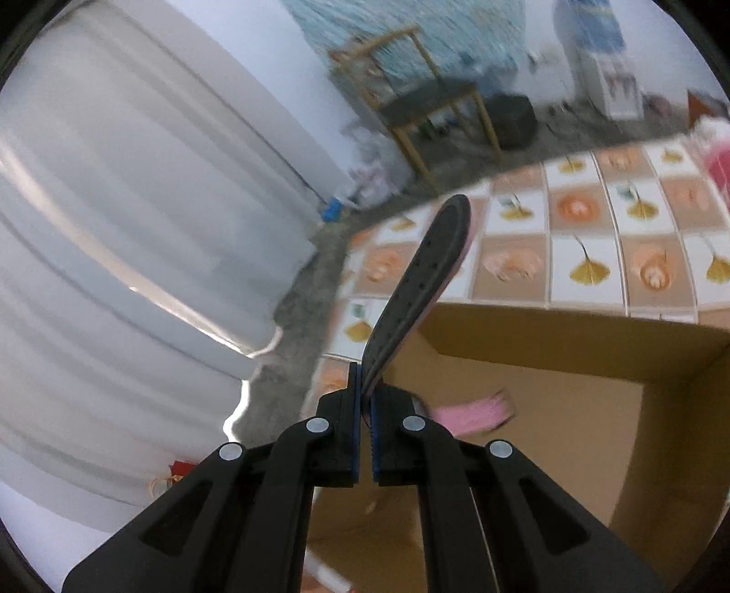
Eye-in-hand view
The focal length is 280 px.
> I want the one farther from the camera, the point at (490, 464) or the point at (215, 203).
the point at (215, 203)
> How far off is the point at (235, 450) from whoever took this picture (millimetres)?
66 millimeters
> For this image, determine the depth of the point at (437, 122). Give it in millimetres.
1358 millimeters
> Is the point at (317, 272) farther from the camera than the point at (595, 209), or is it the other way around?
the point at (317, 272)
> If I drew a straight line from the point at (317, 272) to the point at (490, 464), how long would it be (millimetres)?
1334 millimeters
